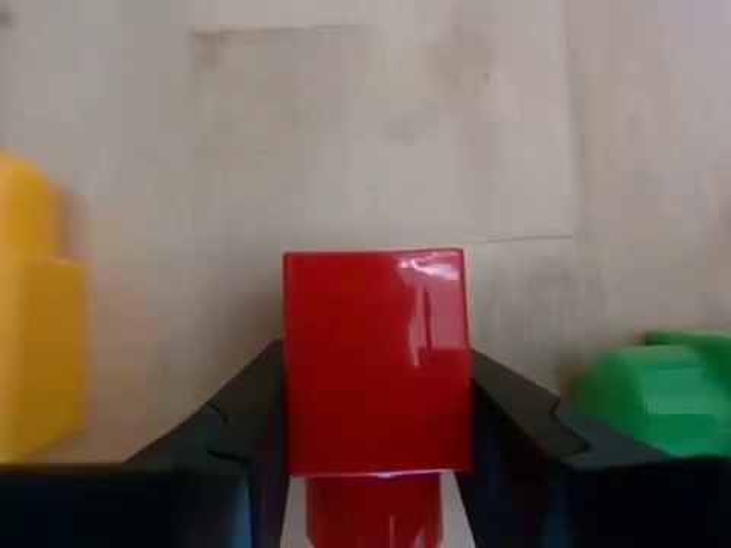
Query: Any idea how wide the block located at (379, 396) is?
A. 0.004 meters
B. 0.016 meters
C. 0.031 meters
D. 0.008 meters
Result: C
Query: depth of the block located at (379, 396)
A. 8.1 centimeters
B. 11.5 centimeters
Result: A
